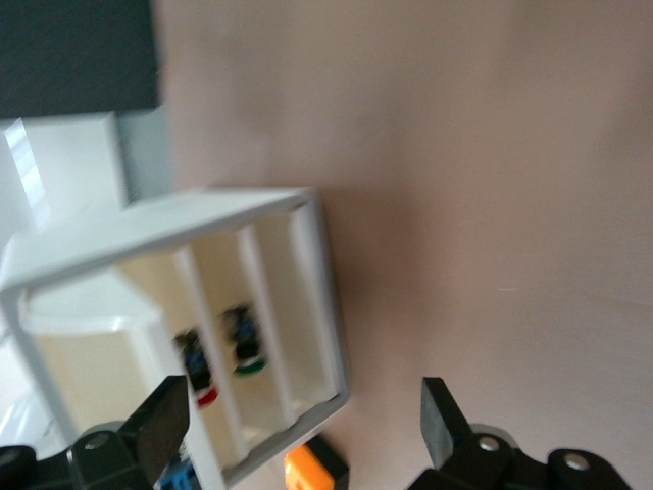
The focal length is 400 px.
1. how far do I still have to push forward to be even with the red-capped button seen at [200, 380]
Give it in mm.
around 239 millimeters
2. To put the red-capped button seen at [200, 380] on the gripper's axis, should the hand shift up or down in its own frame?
down
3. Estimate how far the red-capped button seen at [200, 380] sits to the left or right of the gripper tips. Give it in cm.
12.5 centimeters to the left
